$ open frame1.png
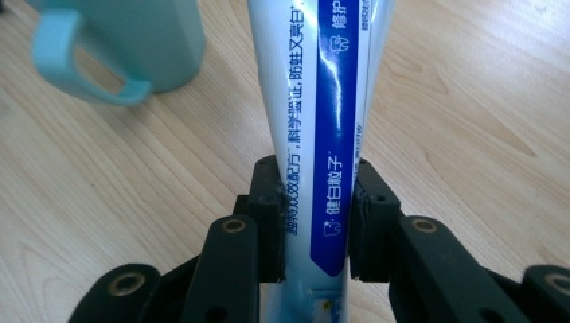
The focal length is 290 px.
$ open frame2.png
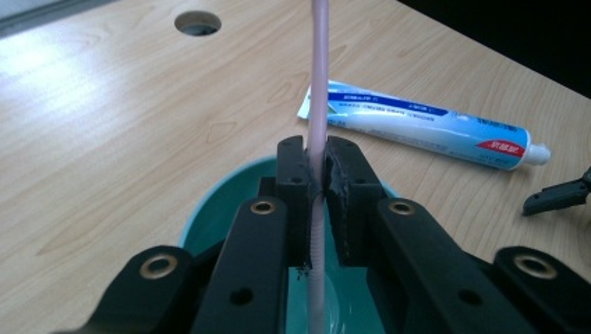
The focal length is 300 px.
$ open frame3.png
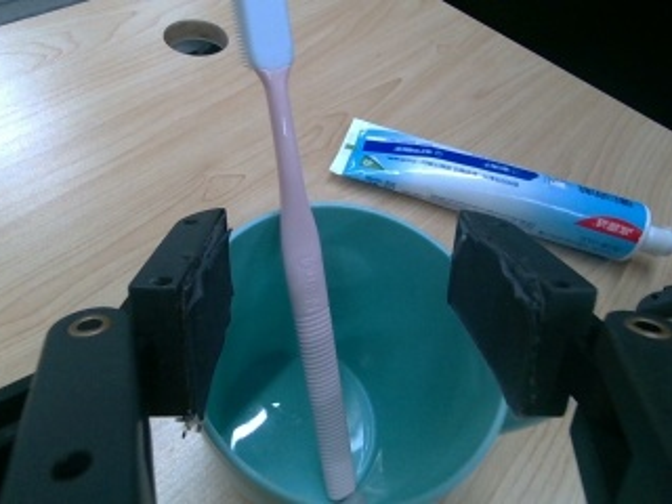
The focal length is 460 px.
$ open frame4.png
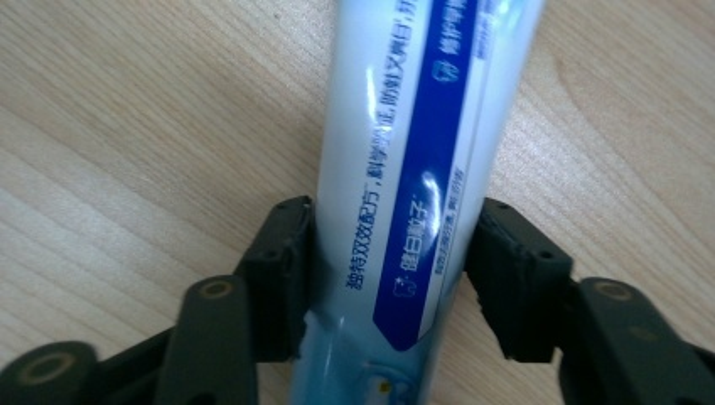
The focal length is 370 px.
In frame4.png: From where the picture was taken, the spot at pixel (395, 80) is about 8.0 cm away.
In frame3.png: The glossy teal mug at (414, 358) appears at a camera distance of 16.6 cm.
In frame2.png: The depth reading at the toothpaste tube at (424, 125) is 25.0 cm.
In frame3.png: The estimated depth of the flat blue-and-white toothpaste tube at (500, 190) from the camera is 27.7 cm.
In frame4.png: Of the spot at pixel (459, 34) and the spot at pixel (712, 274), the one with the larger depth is the spot at pixel (712, 274).
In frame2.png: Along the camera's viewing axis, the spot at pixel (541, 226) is 24.2 cm out.
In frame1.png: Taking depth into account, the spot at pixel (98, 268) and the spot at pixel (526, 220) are 28.1 cm apart.
